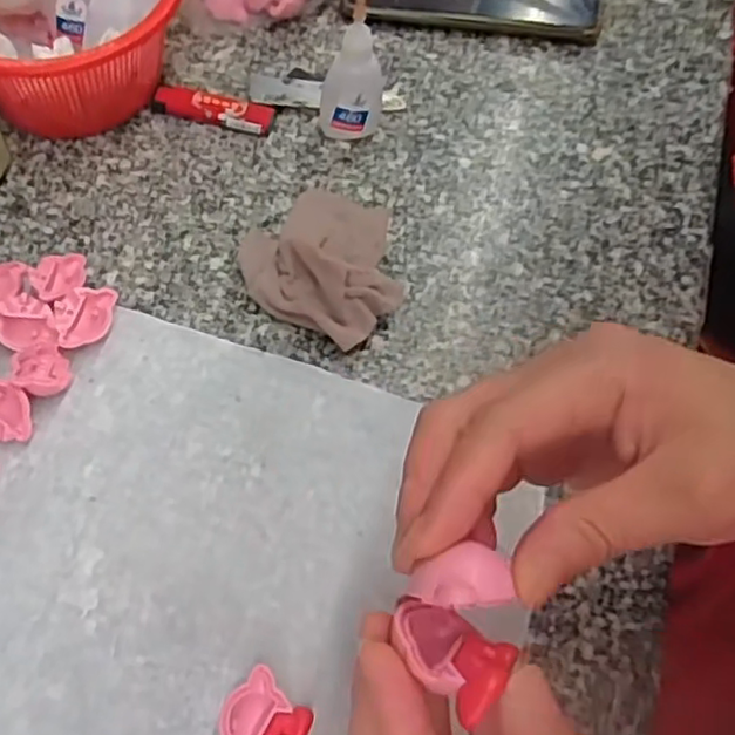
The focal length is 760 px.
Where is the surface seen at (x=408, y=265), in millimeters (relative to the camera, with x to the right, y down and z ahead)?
(19, -54, 427)

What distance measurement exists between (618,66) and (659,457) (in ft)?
1.23

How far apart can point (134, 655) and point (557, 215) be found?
0.33 meters

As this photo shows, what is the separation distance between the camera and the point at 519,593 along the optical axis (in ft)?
0.68

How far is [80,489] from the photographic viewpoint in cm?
34.0

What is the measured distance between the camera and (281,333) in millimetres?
394

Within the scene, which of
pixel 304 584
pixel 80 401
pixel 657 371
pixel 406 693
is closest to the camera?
pixel 406 693

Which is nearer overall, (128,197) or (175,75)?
(128,197)

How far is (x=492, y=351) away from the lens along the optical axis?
1.325ft

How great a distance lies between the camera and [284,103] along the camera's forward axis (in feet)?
1.54

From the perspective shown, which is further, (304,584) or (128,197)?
(128,197)

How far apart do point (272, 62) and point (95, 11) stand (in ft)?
0.37

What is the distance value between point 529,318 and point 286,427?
142mm

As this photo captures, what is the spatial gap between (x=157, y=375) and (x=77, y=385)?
0.04m

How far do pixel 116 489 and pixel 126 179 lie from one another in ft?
0.63

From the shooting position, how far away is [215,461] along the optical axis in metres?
0.35

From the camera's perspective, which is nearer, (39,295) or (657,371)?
(657,371)

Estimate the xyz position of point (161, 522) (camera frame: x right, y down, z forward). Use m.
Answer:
(-0.096, 0.072, 0.337)

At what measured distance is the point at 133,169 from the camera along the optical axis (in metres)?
0.44

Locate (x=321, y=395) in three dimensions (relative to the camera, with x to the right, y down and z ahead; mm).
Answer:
(-25, 15, 377)

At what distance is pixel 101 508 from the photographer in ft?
1.10

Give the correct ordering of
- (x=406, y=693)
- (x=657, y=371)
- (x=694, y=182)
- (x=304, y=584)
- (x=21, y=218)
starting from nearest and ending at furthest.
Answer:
1. (x=406, y=693)
2. (x=657, y=371)
3. (x=304, y=584)
4. (x=21, y=218)
5. (x=694, y=182)

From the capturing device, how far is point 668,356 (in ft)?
0.75
